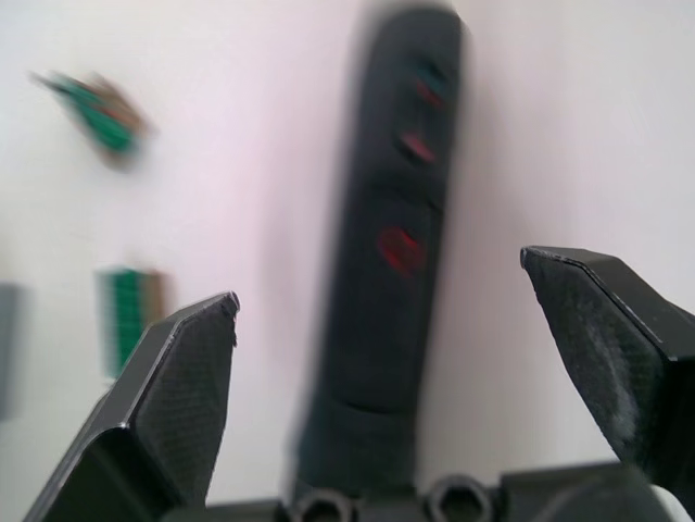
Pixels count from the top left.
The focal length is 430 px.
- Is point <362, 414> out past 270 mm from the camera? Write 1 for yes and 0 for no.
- 0
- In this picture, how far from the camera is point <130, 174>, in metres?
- 0.170 m, roughly.
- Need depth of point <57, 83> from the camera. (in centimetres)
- Maybe 18.1 cm.
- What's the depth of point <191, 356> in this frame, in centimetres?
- Somewhere near 7.7 cm.
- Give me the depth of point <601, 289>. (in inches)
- Its depth is about 2.8 in.
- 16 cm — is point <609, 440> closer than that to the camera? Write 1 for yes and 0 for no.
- 1
